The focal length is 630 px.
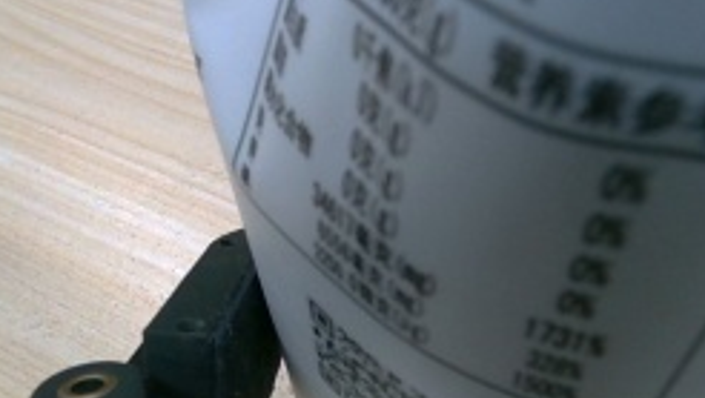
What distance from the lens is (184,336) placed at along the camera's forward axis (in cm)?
7.0

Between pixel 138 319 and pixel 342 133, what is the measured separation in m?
0.12

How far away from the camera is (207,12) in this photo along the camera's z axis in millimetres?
58

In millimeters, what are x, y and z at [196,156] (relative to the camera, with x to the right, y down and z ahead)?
(-46, -13, 191)

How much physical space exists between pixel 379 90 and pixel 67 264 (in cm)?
14.1

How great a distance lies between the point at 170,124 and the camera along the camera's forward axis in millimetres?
202

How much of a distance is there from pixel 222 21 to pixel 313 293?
0.03 m

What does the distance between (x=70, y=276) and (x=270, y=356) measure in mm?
94

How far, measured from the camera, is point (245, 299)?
79 millimetres

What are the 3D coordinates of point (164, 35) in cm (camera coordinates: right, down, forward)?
(-6.9, -6.0, 23.7)

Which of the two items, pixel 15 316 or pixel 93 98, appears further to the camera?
pixel 93 98

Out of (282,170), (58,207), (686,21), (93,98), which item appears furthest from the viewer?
(93,98)

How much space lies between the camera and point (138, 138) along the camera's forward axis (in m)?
0.20

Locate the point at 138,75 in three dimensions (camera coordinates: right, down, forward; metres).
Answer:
(-0.072, -0.042, 0.219)

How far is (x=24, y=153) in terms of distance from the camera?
0.19 m

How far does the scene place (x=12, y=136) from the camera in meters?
0.20

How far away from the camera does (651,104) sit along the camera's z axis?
0.119ft

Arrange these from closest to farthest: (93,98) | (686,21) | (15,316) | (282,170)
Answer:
(686,21) < (282,170) < (15,316) < (93,98)

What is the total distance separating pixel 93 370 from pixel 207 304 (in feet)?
0.05

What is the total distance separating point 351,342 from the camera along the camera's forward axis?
0.06 metres

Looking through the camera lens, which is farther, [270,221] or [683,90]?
[270,221]

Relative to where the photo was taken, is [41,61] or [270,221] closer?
[270,221]

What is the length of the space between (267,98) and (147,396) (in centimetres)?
3.8
